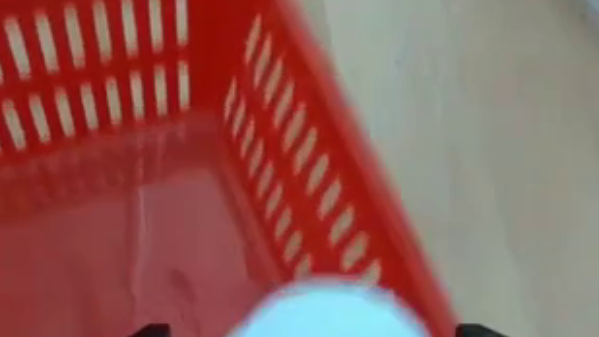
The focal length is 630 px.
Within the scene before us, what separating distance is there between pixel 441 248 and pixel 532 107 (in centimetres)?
6.9

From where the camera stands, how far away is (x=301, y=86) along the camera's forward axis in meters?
0.146

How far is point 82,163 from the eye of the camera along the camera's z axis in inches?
7.11

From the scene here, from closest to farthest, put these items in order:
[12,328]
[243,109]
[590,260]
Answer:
[12,328], [243,109], [590,260]

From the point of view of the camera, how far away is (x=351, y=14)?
0.235 m

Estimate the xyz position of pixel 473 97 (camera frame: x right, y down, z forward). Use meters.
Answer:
(0.060, -0.024, 0.228)

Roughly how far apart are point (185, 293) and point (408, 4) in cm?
13.8

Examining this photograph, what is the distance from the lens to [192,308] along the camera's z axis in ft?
0.549

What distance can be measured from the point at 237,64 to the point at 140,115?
0.034 meters

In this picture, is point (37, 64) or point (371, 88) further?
point (371, 88)

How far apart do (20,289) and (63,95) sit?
0.053 metres

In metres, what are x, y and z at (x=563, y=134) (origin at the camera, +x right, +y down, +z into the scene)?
(0.090, -0.011, 0.228)

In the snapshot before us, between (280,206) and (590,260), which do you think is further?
(590,260)

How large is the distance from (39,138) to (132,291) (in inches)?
2.02

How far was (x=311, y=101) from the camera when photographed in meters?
0.142

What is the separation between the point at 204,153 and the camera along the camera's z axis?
0.624 feet

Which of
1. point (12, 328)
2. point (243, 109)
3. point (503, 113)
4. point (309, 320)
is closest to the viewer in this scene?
point (309, 320)

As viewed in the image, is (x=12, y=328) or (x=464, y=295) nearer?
(x=12, y=328)

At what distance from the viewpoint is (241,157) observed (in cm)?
18.4

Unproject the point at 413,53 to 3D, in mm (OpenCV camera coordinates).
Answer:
(40, -40, 232)

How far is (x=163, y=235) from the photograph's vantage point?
0.578 feet

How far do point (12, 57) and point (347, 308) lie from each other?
0.106 meters

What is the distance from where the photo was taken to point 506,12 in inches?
9.89
